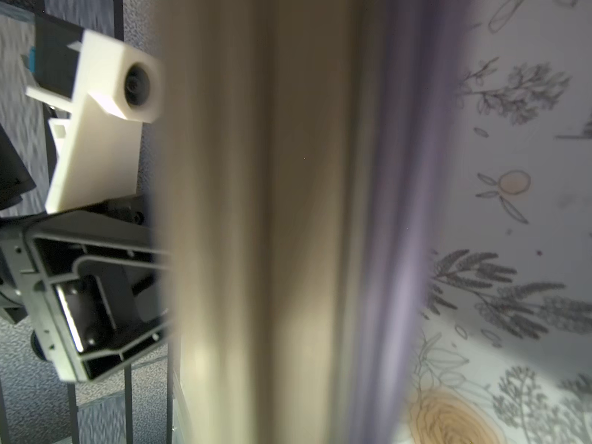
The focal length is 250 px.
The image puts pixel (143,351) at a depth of 10.4 cm.
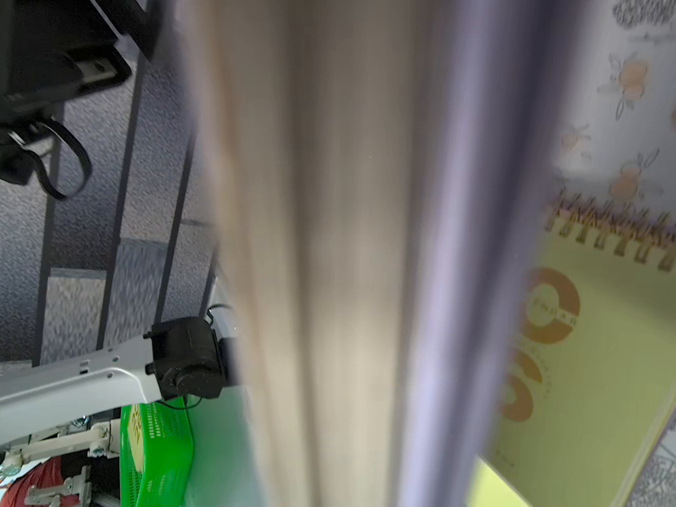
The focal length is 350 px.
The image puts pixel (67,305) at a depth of 66.6 cm.
